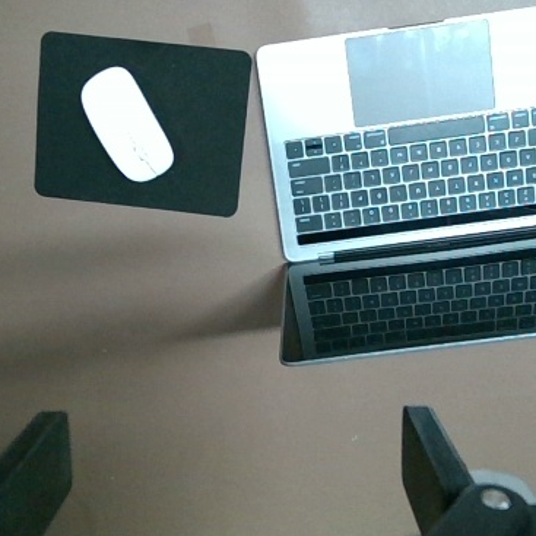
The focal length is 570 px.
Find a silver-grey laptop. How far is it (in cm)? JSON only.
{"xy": [424, 135], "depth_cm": 54.3}
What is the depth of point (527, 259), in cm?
49.2
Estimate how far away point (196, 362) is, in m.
0.592
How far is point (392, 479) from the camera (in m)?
0.604
